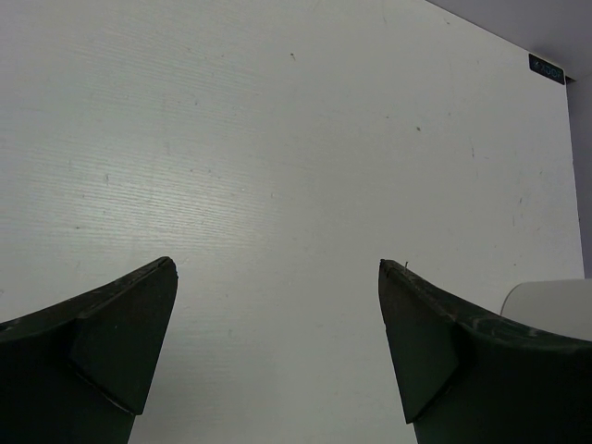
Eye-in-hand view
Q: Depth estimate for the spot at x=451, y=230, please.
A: 51.4cm.
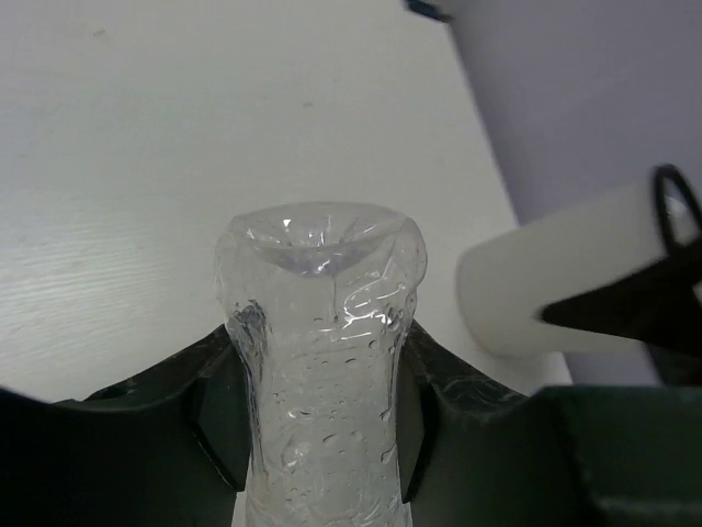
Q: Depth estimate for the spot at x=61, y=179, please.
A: 29.9cm.
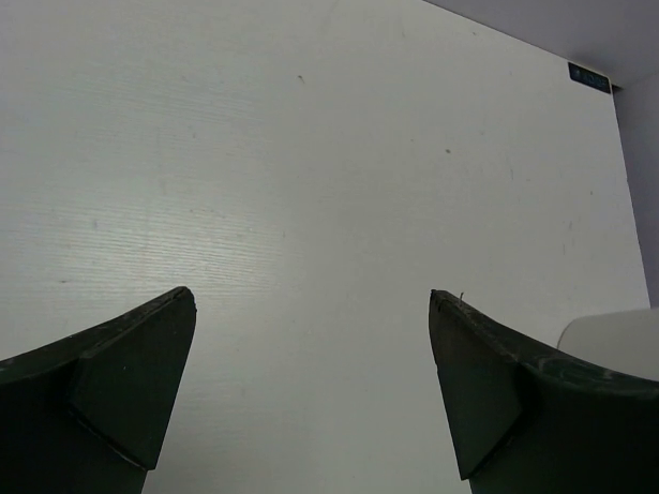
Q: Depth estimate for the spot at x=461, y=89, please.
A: 56.7cm.
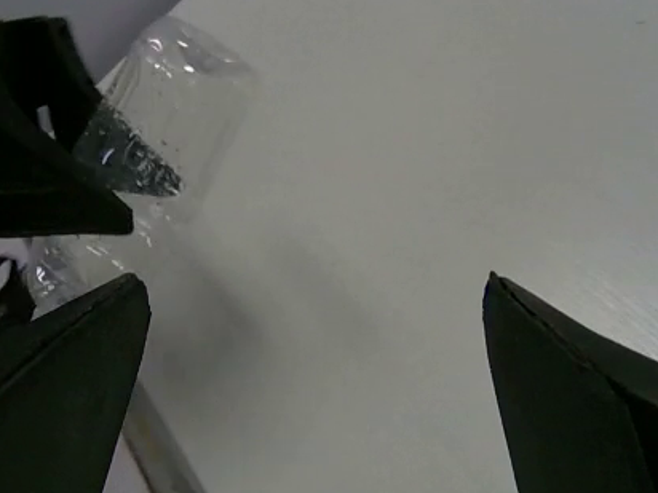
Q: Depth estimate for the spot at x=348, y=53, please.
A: 63.2cm.
